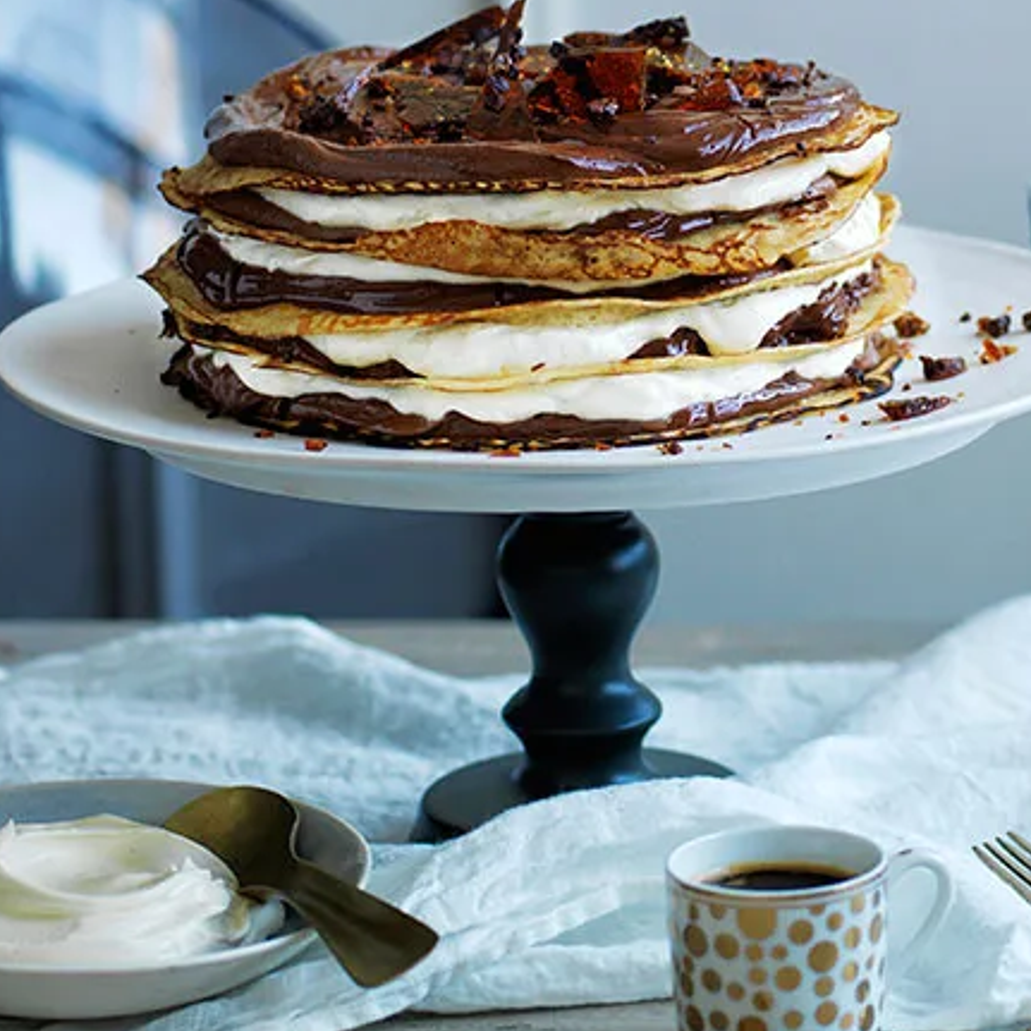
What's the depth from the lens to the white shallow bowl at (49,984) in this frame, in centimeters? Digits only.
94.6
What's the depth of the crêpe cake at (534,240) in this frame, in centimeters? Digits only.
101.9
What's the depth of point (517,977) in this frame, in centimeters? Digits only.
99.0
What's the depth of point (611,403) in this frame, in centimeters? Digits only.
101.8
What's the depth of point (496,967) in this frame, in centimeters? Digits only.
99.4
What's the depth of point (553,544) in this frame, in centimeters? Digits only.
111.7
